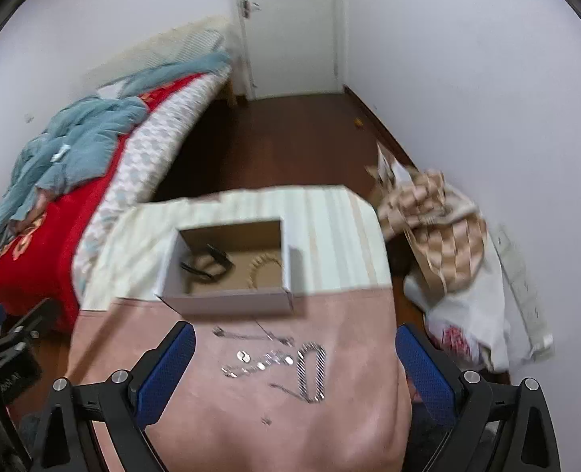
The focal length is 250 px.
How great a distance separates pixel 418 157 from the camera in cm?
108.4

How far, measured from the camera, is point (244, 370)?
0.938ft

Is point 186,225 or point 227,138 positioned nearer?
point 186,225

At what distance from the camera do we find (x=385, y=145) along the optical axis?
4.547 ft

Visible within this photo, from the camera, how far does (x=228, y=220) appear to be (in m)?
0.454

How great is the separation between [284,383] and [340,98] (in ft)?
7.424

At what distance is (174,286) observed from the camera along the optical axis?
1.083 feet

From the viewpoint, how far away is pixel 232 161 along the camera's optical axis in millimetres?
1382

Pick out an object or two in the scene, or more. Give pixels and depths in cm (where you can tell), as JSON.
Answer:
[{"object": "sparkling strand", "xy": [257, 364]}, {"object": "thin chain", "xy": [253, 334]}, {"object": "beige beaded bracelet", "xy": [263, 268]}, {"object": "open cardboard box", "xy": [229, 298], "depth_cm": 29.3}, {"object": "black bracelet", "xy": [210, 267]}, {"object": "wide chain", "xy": [312, 372]}]

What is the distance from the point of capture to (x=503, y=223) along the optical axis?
0.554 metres

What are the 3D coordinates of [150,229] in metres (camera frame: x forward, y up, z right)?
(0.462, 0.018, -0.296)

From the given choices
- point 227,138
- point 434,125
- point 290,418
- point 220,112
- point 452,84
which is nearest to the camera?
point 290,418

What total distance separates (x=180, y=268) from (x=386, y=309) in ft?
1.040

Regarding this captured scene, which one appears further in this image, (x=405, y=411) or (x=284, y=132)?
(x=284, y=132)

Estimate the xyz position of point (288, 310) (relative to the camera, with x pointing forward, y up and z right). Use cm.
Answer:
(33.2, -10.3, -0.4)

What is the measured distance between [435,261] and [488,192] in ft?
1.066

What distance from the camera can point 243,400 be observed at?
10.21 inches

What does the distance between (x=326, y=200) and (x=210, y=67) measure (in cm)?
152.6
